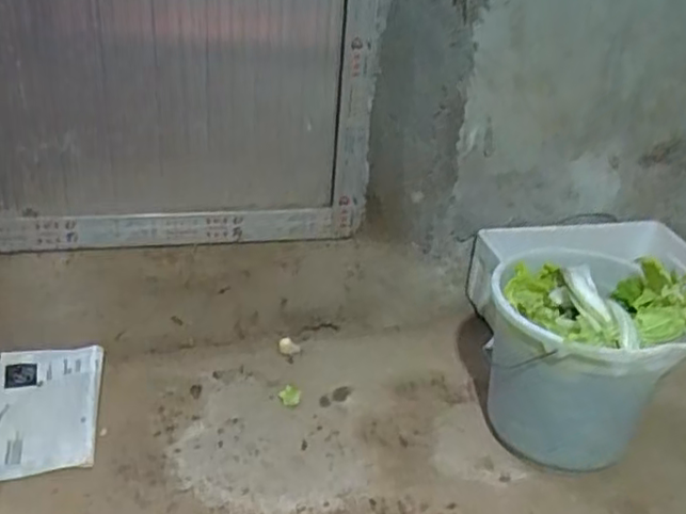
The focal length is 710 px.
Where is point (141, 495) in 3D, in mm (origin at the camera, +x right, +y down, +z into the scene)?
(-277, 327, 965)

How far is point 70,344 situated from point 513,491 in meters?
0.740

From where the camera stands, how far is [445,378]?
1.242 m

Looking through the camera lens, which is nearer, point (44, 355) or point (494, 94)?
point (44, 355)

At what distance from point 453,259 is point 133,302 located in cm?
64.2

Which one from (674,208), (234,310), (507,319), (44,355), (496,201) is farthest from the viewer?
(674,208)

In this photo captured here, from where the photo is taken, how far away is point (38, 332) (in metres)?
1.168

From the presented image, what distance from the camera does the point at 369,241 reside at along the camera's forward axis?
1.410 meters

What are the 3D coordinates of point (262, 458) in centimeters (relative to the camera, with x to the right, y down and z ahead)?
(-11.7, 29.3, 103.1)

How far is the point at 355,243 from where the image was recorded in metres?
1.409

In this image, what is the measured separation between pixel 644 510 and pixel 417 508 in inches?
12.69

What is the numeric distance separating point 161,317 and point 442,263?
58.0cm

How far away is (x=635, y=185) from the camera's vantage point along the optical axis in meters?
1.530

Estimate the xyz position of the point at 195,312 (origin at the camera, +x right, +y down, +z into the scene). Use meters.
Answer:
(-0.258, 0.098, 1.234)

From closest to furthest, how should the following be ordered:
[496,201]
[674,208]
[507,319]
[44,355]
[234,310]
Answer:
[507,319], [44,355], [234,310], [496,201], [674,208]

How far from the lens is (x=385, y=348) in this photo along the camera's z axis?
1.288 m

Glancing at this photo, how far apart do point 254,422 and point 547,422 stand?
0.433 metres

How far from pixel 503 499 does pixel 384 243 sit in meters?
0.553

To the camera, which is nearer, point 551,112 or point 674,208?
point 551,112

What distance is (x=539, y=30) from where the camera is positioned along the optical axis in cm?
132.9

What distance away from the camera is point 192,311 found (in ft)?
4.038

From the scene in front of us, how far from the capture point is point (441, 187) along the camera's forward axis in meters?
1.390

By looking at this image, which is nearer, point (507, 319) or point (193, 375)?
point (507, 319)
